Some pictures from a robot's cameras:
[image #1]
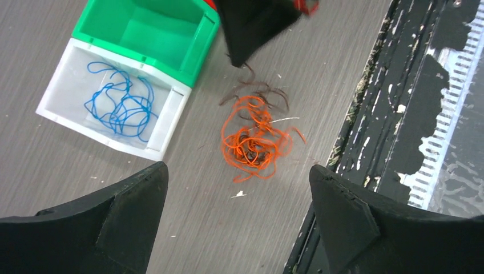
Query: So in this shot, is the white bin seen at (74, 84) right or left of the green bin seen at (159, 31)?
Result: left
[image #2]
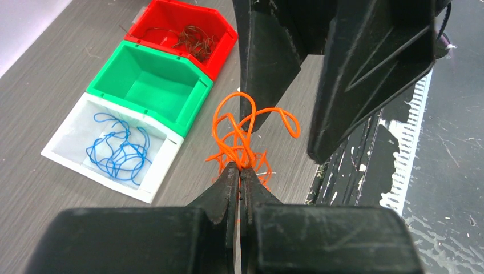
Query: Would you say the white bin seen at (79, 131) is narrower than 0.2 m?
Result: Yes
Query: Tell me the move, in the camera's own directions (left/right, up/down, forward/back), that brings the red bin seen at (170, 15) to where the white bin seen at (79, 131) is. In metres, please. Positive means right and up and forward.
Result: (-0.13, -0.24, -0.09)
